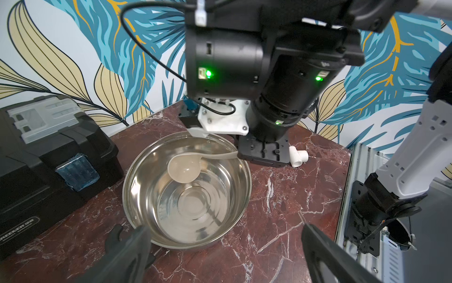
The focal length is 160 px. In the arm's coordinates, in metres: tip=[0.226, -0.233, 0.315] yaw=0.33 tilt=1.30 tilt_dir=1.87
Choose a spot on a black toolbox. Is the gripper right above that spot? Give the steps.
Black toolbox: pixel (48, 156)
Where the gripper would land: below the image
Gap right in the image ≈ -0.305 m
Gap up in the image ≈ 0.155 m
Image right, in the arm's axes = (cos(yaw), sin(yaw)) = (cos(0.33), sin(0.33)) = (0.946, 0.324)
Image up, in the arm's axes = (-sin(yaw), cos(yaw)) = (-0.324, 0.946)
Move = gap right × image right + gap up × image up = -0.305 × (0.946, 0.324) + 0.155 × (-0.324, 0.946) = (-0.339, 0.048) m
Target = tip + move = (0.226, -0.233) + (-0.339, 0.048) = (-0.113, -0.185) m
Length of the move = √((-0.339)² + 0.048²) = 0.342 m
Lined up (within 0.02 m)? 0.342 ≥ 0.02, so no
